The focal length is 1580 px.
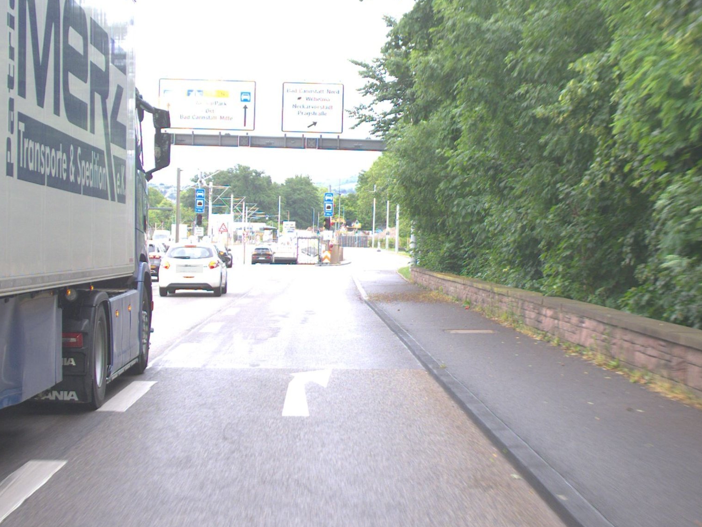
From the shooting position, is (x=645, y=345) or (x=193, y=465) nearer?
(x=193, y=465)

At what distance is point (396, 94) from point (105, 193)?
135 feet

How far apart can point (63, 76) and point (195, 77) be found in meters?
56.3

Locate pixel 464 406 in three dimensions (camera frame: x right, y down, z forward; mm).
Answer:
(1054, 1320, 14700)

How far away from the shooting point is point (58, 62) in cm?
1086

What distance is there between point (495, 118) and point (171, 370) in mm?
11795

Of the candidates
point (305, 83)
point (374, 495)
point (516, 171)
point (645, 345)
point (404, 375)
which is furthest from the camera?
point (305, 83)

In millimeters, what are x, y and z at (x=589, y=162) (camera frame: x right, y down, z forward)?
(3720, -1568, 24783)

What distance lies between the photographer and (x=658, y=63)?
17.4 m

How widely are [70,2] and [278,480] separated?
3.79m

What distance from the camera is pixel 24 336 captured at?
33.3 feet

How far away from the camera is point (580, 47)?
24832 millimetres

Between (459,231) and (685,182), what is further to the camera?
(459,231)

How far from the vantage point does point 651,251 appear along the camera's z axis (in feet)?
76.1

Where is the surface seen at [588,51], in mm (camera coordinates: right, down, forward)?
(3680, -3253, 24555)

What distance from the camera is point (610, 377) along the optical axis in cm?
1683

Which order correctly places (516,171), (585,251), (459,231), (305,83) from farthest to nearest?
(305,83) → (459,231) → (516,171) → (585,251)

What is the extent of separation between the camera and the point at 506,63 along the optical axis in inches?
1024

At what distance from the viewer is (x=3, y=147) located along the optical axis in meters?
9.03

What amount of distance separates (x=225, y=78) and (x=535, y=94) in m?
44.4

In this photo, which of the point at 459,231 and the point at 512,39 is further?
the point at 459,231

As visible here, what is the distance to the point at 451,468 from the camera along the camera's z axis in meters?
10.7

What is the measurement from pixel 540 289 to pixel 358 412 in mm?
14567
